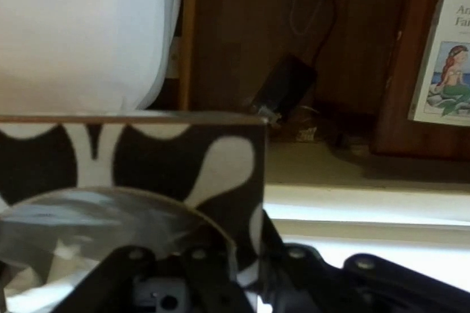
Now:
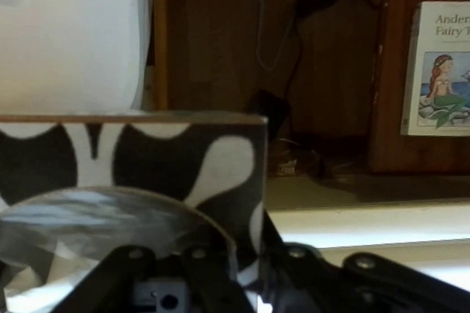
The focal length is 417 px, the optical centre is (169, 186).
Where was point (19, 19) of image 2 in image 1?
[61, 8]
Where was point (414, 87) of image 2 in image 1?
[426, 75]
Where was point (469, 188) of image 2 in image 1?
[468, 174]
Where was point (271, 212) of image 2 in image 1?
[269, 185]
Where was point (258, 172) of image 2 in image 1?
moved
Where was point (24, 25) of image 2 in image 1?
[65, 14]
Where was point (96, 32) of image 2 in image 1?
[126, 22]
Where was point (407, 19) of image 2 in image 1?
[430, 7]
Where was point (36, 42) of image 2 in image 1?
[74, 30]
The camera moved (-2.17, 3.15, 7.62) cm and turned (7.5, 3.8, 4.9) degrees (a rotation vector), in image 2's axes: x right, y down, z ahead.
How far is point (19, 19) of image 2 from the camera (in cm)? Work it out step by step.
In image 1: (61, 8)
Lens distortion: small
Without the rotation = (61, 8) rotated by (-7.5, -3.8, -4.9) degrees = (24, 77)
Parallax in y = 77 - 19 = 58 px
Pixels from centre = 77 - 186 = -109 px
Depth = (focal length * move down - pixels from centre * move ahead) / parallax = (417 * 3.15 - (-109) * 7.62) / 58 = (1313.55 - (-830.58)) / 58 = 2144.13 / 58 = 37.0 cm
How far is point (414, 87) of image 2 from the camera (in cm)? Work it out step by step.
In image 1: (426, 75)
Lens distortion: small
Without the rotation = (426, 75) rotated by (-7.5, -3.8, -4.9) degrees = (375, 116)
Parallax in x = 375 - 414 = -39 px
Pixels from centre = 375 - 169 = 206 px
Depth = (focal length * move right - pixels from centre * move ahead) / parallax = (417 * (-2.17) - 206 * 7.62) / (-39) = (-904.89 - 1569.72) / (-39) = -2474.61 / (-39) = 63.5 cm
